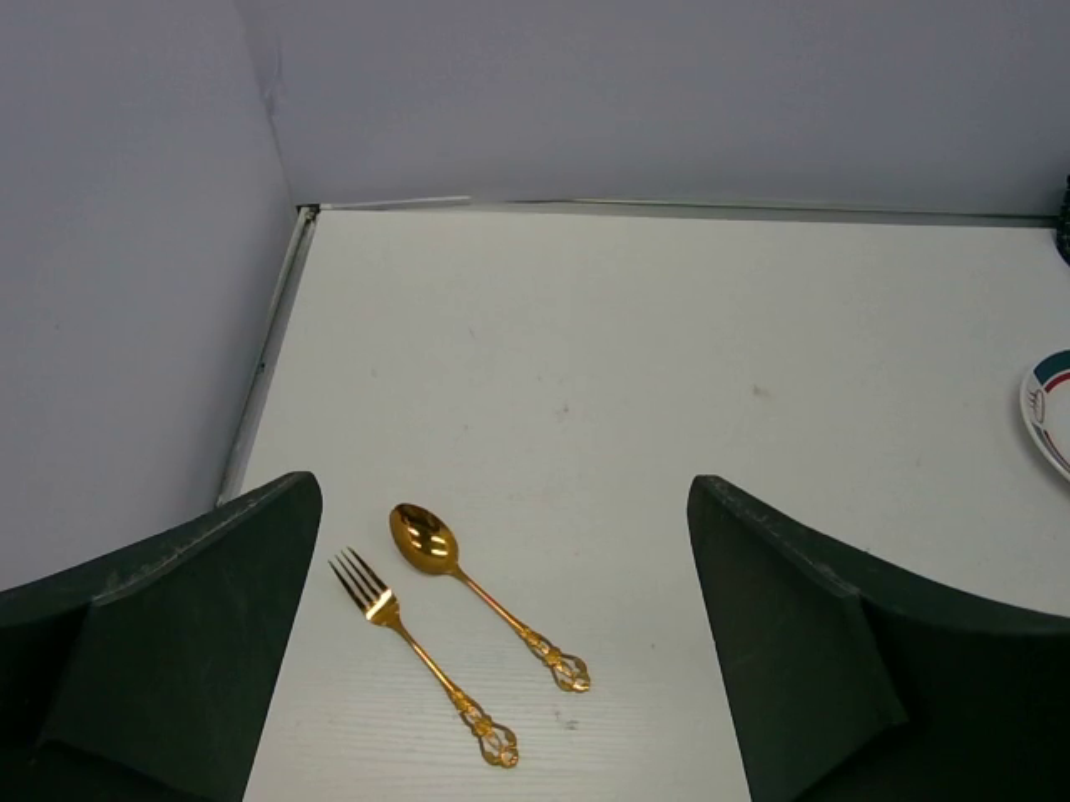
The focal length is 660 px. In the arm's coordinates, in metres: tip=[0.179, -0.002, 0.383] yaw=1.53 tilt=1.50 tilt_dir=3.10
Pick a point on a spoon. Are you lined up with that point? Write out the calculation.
Spoon: at (428, 543)
Going straight down, the gripper lands at: (515, 743)
Error right in the image ≈ -0.070 m
Error up in the image ≈ 0.139 m
Image right, in the arm's axes = (cos(yaw), sin(yaw)) = (cos(1.53), sin(1.53)) = (0.041, 0.999)
Image up, in the arm's axes = (-sin(yaw), cos(yaw)) = (-0.999, 0.041)
Move = error right × image right + error up × image up = -0.070 × (0.041, 0.999) + 0.139 × (-0.999, 0.041) = (-0.142, -0.064) m
New position = tip + move = (0.179, -0.002) + (-0.142, -0.064) = (0.037, -0.066) m
Length of the move = √((-0.142)² + (-0.064)²) = 0.156 m
Lined up (within 0.02 m)? 0.156 ≥ 0.02, so no
